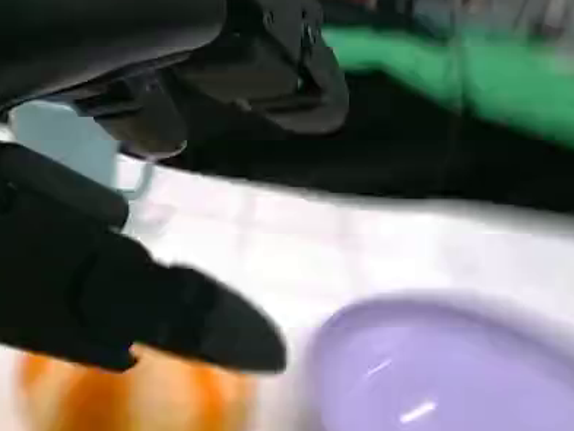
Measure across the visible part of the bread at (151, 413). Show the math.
Actual span ≈ 10.1 cm
Endpoints: (25, 420), (250, 408)
Span in the image = √((250 − 25)² + (420 − 408)²) = 225 px
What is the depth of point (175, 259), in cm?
40.7
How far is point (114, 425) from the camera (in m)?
0.23
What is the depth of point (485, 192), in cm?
75.1
